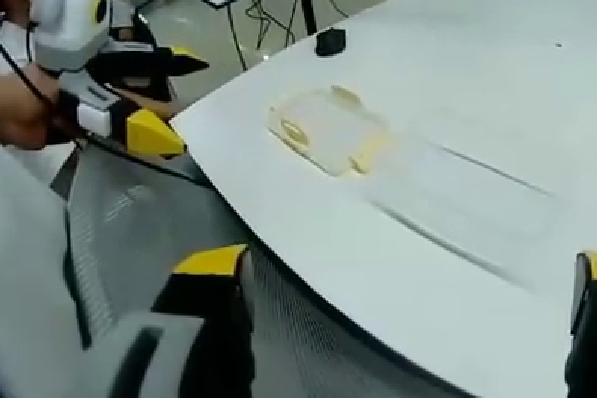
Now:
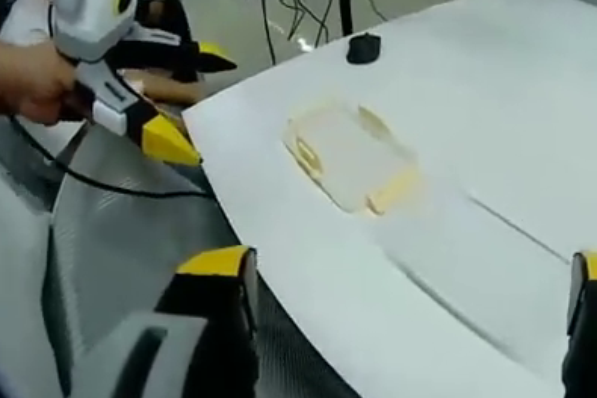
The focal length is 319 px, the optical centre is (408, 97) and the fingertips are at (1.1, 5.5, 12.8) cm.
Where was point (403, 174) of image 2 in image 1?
[378, 137]
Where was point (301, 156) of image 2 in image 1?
[287, 135]
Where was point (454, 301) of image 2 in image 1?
[443, 236]
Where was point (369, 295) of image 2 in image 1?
[364, 242]
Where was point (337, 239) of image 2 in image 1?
[328, 200]
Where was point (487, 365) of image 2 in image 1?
[481, 288]
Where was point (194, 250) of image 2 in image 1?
[190, 248]
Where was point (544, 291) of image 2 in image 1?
[530, 220]
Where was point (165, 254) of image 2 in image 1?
[167, 245]
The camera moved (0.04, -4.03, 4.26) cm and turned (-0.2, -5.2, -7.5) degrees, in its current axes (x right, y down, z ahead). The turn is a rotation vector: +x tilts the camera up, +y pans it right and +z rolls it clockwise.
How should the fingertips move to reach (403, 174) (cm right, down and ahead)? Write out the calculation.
Match in image 1: (378, 137)
Lens distortion: small
With the camera's turn undone = (378, 137) rotated by (0.2, 5.2, 7.5) degrees = (402, 133)
Shift in y = 133 − 174 = -41 px
Pixels from centre = 133 − 97 = 36 px
Depth = (focal length × move down − pixels from centre × move ahead) / shift = (319 × (-4.03) − 36 × 4.26) / (-41) = (-1285.57 − 153.36) / (-41) = -1438.93 / (-41) = 35.1 cm
Right of the camera ≈ -0.5 cm
Down from the camera ≈ 8.7 cm
From the fingertips = (right, down, depth) − fingertips = (-0.5, 8.7, 35.1) − (1.1, 5.5, 12.8) = (-1.6, 3.2, 22.3) cm
Between the fingers? no
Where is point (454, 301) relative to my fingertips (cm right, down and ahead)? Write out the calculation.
Match in image 1: (443, 236)
Lens distortion: too large to triangulate
Depth by eye ≈ 22.7 cm
Right of the camera ≈ 3.8 cm
Down from the camera ≈ 17.2 cm
From the fingertips = (right, down, depth) − fingertips = (3.8, 17.2, 22.7) − (1.1, 5.5, 12.8) = (2.7, 11.7, 9.9) cm
Between the fingers? no
